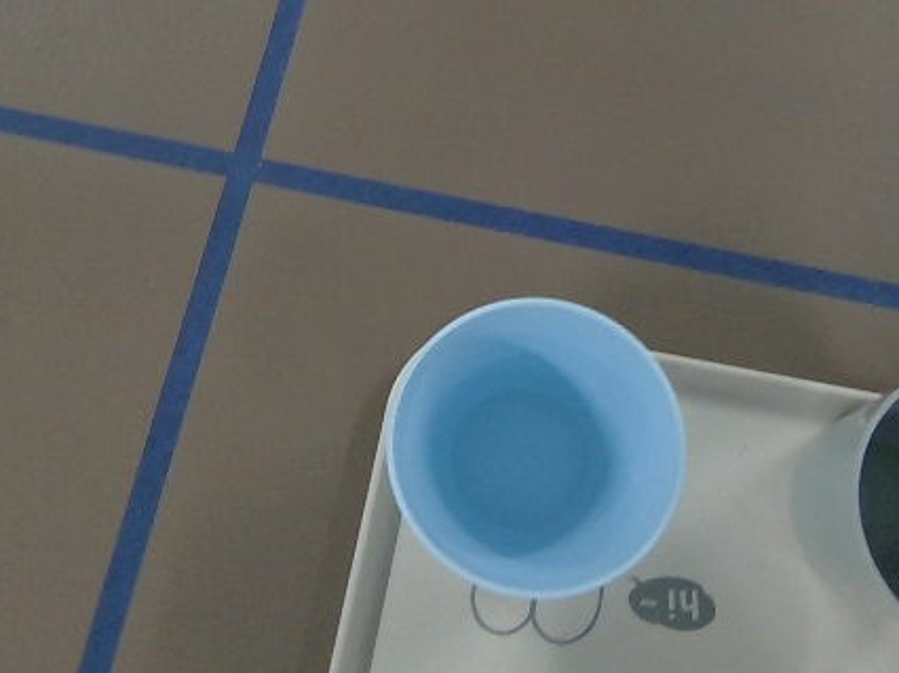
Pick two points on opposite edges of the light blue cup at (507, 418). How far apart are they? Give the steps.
Actual span: about 7.7 cm
Endpoints: (429, 340), (643, 553)
Span in the image = sqrt((643 - 429)^2 + (553 - 340)^2) = 302 px
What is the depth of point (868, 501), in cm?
33.0
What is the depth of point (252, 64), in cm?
37.1
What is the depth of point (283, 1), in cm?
37.9
